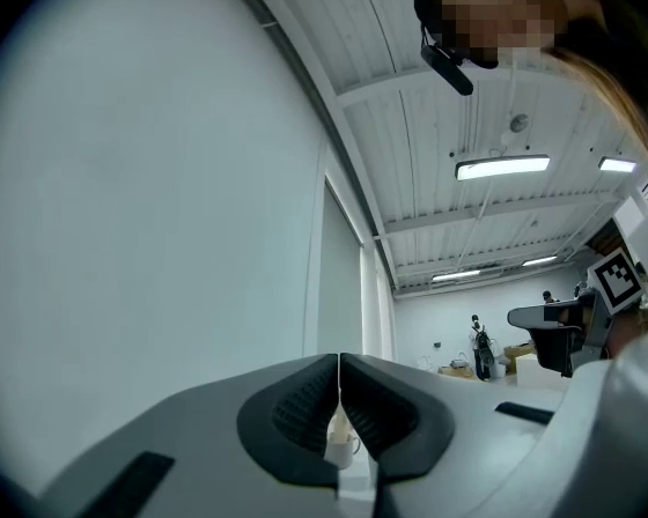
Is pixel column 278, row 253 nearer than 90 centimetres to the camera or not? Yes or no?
yes
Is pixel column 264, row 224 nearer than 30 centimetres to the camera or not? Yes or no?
no
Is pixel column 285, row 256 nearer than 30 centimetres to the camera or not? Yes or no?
no
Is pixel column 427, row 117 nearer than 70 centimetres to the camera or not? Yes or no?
no
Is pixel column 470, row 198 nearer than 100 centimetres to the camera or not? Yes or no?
no
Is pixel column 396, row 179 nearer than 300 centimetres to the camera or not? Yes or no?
yes
